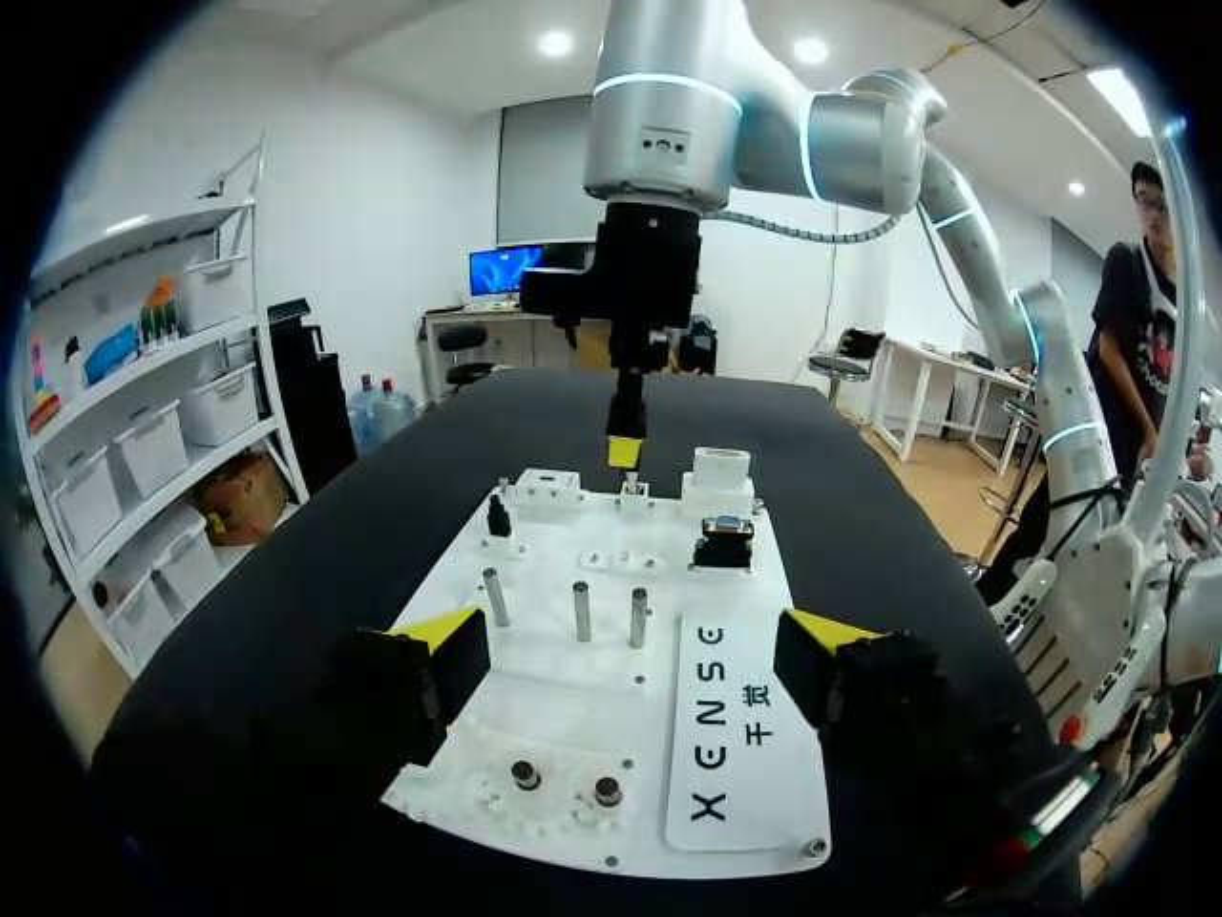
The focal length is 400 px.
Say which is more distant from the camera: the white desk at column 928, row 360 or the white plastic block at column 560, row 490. The white desk.
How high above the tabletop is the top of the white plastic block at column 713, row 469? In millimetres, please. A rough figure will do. About 61 mm.
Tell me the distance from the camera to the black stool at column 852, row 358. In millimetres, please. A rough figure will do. About 1940 mm.
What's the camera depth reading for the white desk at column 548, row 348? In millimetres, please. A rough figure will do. About 2861 mm.
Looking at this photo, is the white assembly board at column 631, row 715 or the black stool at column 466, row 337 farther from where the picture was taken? The black stool.
